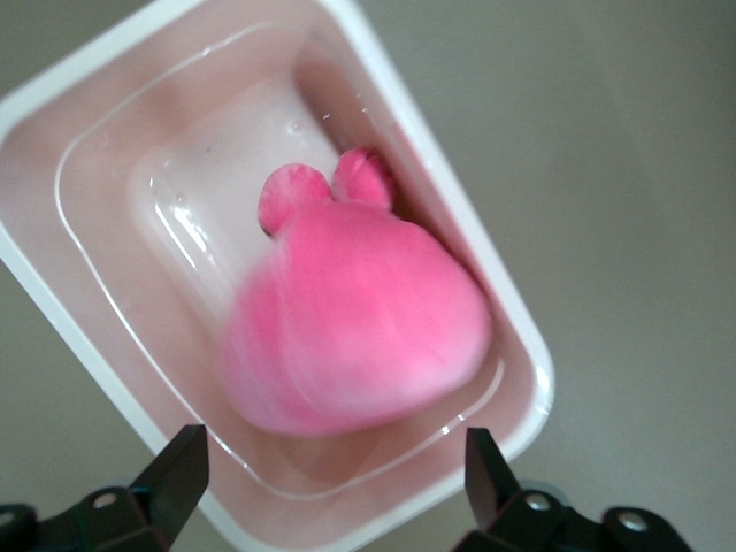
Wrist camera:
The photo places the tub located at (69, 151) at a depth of 11.9 inches.
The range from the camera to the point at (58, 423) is 15.9 inches.
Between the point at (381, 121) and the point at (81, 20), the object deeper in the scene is the point at (81, 20).
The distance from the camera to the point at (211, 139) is 14.6 inches.
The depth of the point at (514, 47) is 14.9 inches.
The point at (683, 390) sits 17.5 inches from the camera.
